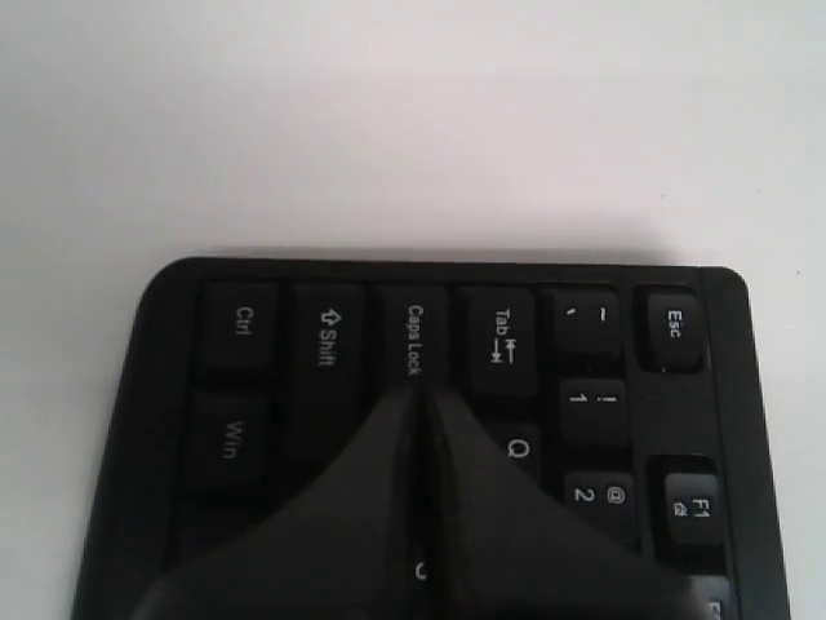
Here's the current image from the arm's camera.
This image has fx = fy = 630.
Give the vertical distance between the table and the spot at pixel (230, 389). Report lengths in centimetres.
About 1.8 cm.

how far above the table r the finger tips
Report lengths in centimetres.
About 3.2 cm.

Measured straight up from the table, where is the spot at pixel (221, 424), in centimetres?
About 1.9 cm.

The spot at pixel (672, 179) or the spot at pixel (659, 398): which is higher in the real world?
The spot at pixel (659, 398).

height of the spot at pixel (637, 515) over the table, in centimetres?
About 2.1 cm.

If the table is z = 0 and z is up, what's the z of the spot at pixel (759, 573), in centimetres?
About 2.1 cm.

